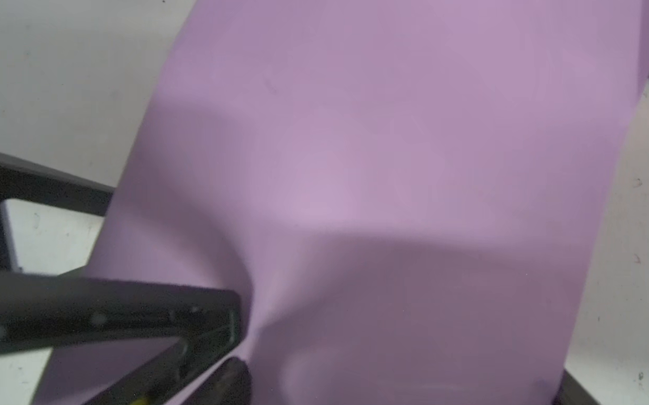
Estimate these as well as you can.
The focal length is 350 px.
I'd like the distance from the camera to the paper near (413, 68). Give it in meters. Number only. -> 0.083
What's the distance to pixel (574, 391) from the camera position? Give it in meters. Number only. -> 0.073
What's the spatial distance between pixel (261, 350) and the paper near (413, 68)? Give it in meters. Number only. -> 0.079
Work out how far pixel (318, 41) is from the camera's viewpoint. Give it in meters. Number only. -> 0.091
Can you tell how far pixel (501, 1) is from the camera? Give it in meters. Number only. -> 0.076
